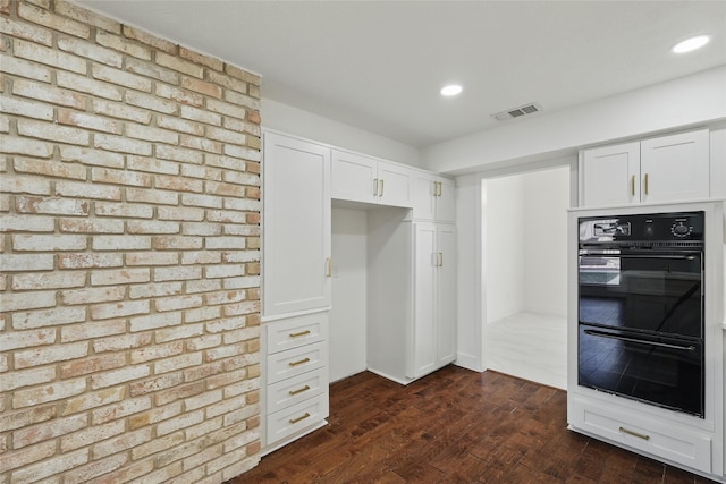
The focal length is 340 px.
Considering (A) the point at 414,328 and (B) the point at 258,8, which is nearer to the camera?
(B) the point at 258,8

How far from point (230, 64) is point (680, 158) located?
310 cm

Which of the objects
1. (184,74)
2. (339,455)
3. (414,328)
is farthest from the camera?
(414,328)

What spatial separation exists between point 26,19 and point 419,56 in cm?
190

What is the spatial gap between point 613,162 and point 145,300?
11.0ft

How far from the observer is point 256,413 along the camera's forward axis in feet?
7.14

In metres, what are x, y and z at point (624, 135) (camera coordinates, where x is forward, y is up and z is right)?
(2.52, 0.80, 1.96)

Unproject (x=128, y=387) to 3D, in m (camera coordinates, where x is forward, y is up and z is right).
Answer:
(1.70, -0.73, -1.18)

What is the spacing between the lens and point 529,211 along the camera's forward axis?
653 cm

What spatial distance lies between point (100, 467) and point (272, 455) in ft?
3.22

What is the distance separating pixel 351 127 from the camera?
3.27 metres

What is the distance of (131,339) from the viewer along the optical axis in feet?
5.60

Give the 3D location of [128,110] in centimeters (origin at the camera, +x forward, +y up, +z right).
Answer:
(170, 67, -119)

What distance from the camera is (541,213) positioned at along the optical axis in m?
6.36

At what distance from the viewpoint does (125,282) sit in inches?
66.5

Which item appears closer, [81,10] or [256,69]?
[81,10]

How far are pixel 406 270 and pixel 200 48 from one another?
242 cm

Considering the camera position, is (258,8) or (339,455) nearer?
(258,8)

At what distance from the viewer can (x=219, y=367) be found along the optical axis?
201 cm

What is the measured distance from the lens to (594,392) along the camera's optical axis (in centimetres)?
242

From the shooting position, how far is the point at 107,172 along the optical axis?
1638 mm

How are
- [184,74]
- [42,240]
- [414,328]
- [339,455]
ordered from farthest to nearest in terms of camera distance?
[414,328] → [339,455] → [184,74] → [42,240]

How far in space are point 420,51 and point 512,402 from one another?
2.91 meters
